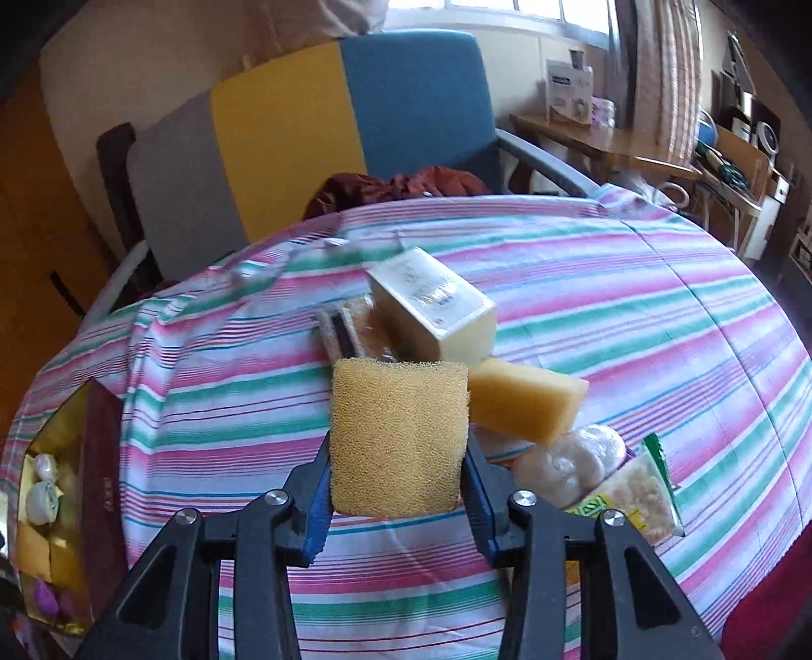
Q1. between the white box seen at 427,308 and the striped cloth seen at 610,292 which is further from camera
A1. the striped cloth

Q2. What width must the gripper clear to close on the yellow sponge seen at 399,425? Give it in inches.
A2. 1.8 inches

